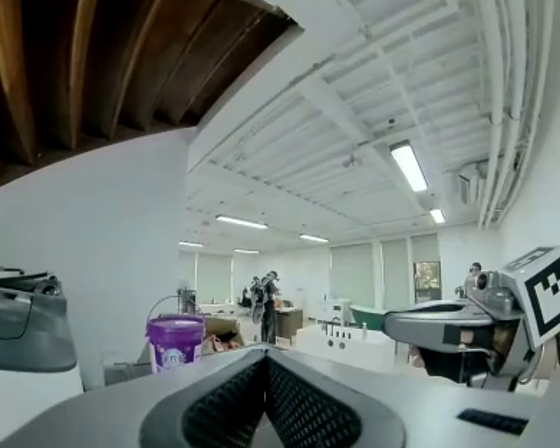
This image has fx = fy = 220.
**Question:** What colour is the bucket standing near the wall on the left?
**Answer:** Purple

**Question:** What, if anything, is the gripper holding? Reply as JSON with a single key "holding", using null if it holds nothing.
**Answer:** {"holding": null}

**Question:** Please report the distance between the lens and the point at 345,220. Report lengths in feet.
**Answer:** 16.4

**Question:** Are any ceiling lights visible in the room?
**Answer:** Yes, several

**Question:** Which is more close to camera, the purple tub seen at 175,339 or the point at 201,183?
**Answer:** purple tub seen at 175,339

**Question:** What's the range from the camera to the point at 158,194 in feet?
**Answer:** 5.2

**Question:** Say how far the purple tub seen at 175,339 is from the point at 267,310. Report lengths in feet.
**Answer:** 14.0

